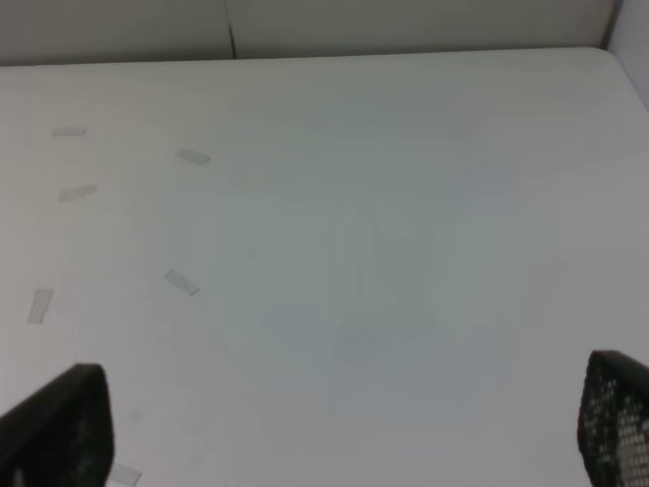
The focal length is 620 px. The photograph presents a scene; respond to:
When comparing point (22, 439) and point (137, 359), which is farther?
point (137, 359)

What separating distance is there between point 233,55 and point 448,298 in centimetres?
38.6

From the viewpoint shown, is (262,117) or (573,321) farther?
(262,117)

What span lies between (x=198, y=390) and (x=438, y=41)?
46.2 centimetres

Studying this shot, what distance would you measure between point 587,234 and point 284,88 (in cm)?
32.8

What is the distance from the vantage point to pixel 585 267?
0.475 meters

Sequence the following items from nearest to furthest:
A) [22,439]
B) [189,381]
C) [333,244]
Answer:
1. [22,439]
2. [189,381]
3. [333,244]

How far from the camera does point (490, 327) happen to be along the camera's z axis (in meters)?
0.440

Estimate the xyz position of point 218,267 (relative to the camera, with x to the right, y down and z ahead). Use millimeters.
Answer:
(-85, 17, 482)

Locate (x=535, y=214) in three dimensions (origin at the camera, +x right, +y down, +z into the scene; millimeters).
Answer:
(173, -25, 514)

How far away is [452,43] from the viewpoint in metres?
0.678

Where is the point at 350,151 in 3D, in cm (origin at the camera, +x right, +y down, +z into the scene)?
(2.2, -8.7, 57.2)

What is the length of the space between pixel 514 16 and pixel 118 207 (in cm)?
44.7

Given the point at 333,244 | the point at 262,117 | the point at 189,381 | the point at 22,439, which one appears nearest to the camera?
the point at 22,439

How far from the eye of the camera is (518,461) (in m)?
0.377

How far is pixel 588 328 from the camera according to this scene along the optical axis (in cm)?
43.9

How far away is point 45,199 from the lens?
53.6cm

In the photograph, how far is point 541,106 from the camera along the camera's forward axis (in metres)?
0.612

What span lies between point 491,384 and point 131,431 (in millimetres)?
235

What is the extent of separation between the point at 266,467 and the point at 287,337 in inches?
3.64

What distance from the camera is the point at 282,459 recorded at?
1.248 ft

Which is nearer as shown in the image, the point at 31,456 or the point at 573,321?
the point at 31,456

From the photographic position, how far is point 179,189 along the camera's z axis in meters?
0.542
